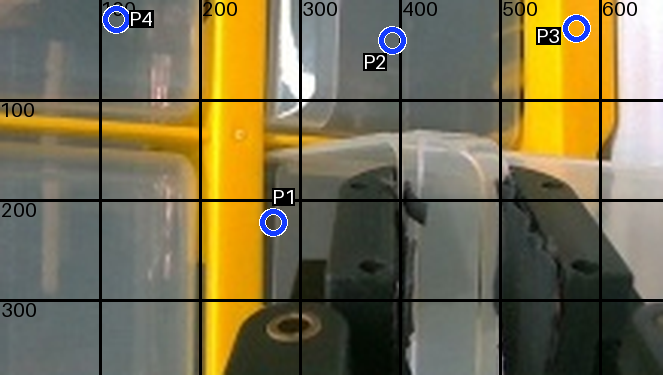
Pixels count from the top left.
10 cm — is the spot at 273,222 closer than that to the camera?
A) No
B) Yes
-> A) No
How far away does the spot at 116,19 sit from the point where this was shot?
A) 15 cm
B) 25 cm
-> A) 15 cm
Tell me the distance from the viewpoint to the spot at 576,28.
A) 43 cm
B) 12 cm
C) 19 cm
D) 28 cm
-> C) 19 cm
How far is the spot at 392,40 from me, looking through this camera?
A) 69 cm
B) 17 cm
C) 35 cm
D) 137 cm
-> B) 17 cm
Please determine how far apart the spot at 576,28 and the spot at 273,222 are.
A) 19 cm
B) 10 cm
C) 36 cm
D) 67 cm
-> B) 10 cm
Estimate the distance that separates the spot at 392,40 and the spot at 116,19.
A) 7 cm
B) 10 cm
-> A) 7 cm
